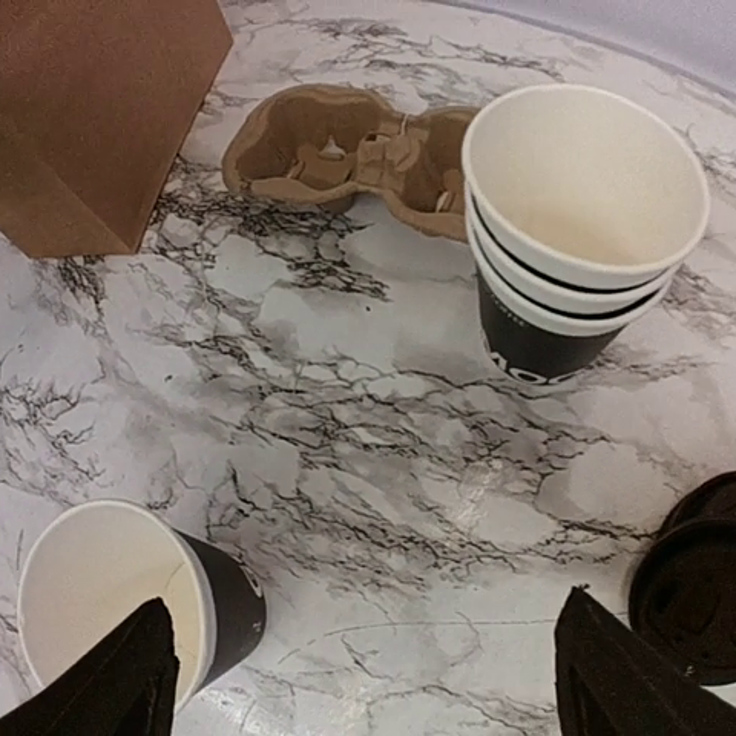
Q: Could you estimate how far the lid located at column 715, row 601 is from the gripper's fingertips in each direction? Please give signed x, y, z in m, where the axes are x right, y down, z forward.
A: (0.159, 0.055, 0.091)
